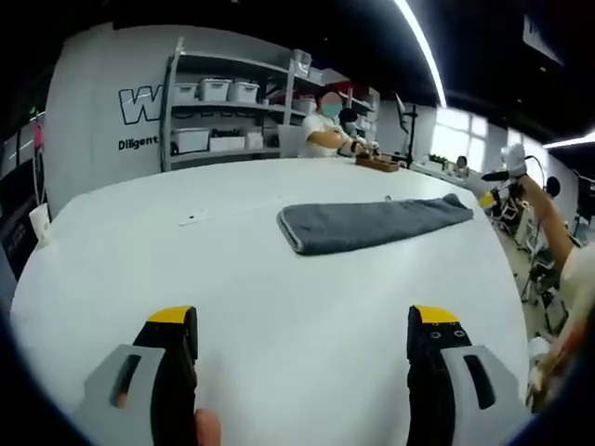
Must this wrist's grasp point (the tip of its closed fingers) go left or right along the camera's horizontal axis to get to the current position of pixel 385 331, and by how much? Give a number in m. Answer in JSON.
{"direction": "right", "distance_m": 0.084}

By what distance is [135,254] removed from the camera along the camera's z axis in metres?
0.213

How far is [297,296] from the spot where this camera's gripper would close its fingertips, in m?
0.080

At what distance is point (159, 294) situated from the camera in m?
0.166

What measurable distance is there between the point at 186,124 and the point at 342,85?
362.4 cm

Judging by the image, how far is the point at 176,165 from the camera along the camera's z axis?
201.3cm

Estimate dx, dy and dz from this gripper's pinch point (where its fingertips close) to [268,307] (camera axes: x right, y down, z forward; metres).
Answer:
(-0.031, 0.033, 0.057)

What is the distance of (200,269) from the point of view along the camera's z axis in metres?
0.216

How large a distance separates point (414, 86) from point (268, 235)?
5760 millimetres

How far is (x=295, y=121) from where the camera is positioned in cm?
295.3

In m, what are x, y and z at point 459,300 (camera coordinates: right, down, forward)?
(0.214, 0.105, 0.187)

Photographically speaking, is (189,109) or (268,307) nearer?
(268,307)

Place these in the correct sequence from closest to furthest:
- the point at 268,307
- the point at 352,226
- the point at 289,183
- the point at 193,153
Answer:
the point at 268,307
the point at 352,226
the point at 289,183
the point at 193,153

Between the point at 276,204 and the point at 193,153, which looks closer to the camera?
the point at 276,204

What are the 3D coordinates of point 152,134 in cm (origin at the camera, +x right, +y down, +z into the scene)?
(-177.8, -105.3, 165.6)

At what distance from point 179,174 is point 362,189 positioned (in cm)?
72.2

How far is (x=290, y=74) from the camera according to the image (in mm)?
2058

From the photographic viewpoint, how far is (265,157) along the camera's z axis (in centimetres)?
298.7

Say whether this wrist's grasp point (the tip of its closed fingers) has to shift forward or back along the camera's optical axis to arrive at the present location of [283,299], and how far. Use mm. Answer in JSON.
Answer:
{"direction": "forward", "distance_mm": 69}

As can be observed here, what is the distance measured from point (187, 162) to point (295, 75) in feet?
6.063

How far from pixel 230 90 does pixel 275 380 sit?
2.450 meters

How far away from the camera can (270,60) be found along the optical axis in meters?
2.358

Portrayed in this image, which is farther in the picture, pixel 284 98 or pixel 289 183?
pixel 284 98

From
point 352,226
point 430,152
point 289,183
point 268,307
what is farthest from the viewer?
point 430,152

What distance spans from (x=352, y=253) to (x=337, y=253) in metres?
0.025

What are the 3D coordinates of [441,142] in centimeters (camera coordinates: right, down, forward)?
(424.4, -244.9, 453.3)

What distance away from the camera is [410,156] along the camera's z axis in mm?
1888
